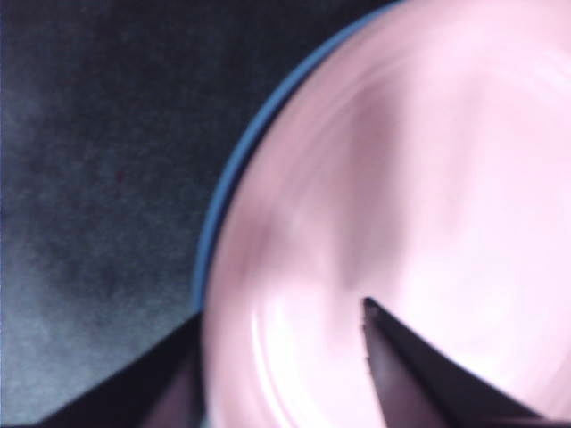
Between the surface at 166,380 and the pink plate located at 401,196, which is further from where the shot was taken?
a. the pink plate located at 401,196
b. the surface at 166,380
a
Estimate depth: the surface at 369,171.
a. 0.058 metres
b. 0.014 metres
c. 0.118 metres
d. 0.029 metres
c
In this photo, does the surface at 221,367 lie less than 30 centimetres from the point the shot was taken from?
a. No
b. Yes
b
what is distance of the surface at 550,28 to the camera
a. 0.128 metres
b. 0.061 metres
a
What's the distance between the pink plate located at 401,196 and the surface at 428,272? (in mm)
26 millimetres
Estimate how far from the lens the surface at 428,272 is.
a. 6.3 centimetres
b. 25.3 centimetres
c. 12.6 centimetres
c
